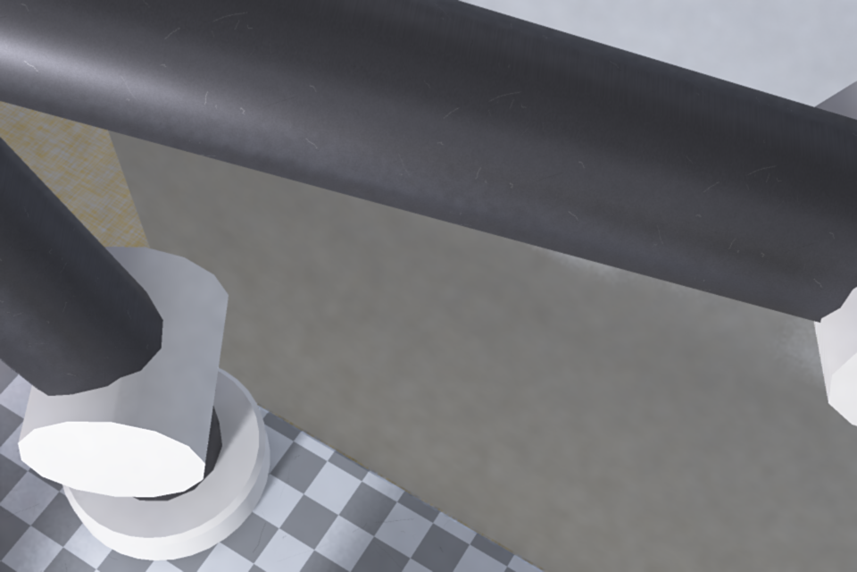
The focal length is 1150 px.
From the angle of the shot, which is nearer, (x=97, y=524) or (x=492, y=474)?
(x=97, y=524)

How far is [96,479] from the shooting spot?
691 mm

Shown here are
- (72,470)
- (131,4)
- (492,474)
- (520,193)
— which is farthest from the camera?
(492,474)

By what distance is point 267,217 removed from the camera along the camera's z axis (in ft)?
4.463

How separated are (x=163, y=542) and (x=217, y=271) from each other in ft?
2.766

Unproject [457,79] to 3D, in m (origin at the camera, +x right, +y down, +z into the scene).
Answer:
(0.010, -0.072, 0.401)

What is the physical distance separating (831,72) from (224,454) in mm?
477

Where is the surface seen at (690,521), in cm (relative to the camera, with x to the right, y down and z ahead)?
(30.7, 27.6, 134.8)

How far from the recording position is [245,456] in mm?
781

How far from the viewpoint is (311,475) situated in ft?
2.662

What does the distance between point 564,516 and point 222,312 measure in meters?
0.927

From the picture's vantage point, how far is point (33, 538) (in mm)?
786

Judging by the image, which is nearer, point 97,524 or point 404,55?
point 404,55

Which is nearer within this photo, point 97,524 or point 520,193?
point 520,193

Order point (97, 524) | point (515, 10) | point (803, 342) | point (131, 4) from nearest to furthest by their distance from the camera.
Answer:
point (131, 4) < point (97, 524) < point (515, 10) < point (803, 342)

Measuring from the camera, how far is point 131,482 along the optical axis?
693 mm

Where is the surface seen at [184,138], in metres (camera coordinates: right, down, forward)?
(-0.087, -0.053, 0.412)

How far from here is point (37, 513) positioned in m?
0.796

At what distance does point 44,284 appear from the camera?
57.0 cm

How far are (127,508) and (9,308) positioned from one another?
237 millimetres

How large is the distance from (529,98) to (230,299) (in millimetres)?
1254

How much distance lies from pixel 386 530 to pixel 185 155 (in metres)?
0.702

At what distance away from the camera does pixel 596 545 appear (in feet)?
5.103
